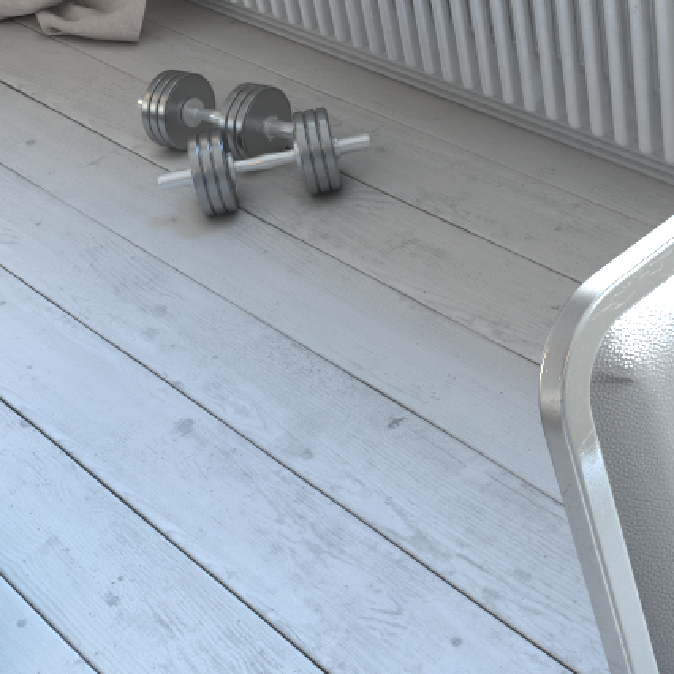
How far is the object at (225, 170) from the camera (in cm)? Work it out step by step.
Endpoints: (157, 185), (370, 140)
Real size ≈ 33.1 cm
Size in the image = √((370 − 157)² + (185 − 140)²) = 218 px
Focal length ≈ 1400 px
Depth = focal length × real size ÷ size in the image = 1400 × 33.1 ÷ 218 = 212.6 cm
